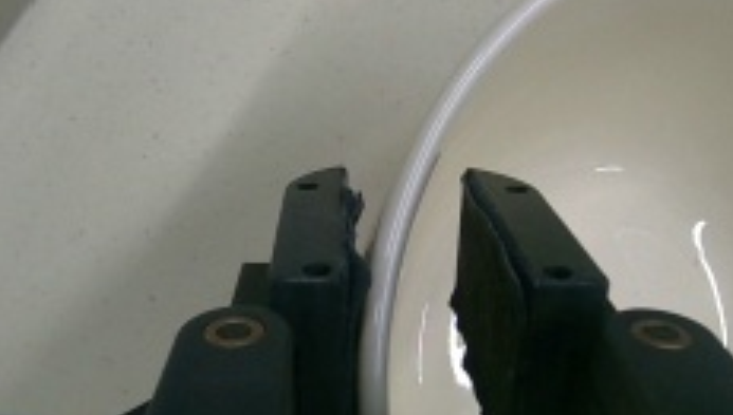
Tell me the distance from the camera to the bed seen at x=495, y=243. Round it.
This image doesn't seem to have a bed in it.

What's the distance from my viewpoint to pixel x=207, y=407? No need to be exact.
That's 63 mm.

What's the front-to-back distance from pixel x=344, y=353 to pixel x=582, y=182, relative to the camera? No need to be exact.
It's 64 mm deeper.

